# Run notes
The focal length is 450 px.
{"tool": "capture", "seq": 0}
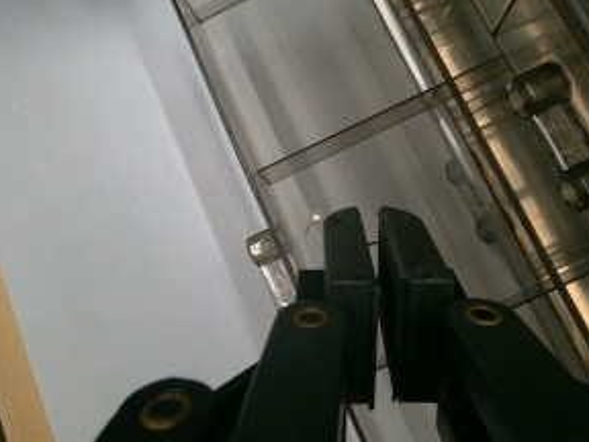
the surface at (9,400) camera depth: 22 cm
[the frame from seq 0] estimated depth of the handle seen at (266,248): 14 cm
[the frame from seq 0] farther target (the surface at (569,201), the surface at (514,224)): The surface at (514,224)
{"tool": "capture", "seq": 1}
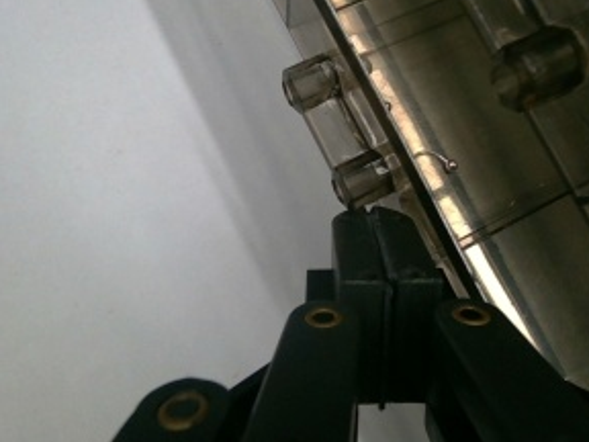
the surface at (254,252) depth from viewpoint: 15 cm
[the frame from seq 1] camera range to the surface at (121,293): 15 cm
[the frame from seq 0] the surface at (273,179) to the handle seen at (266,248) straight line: 6 cm
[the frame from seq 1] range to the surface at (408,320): 7 cm
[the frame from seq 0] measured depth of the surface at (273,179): 20 cm
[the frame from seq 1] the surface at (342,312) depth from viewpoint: 7 cm
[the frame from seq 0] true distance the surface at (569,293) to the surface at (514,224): 3 cm
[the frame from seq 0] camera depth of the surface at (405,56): 19 cm
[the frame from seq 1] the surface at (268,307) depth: 15 cm
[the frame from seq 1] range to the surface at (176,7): 16 cm
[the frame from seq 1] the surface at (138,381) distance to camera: 14 cm
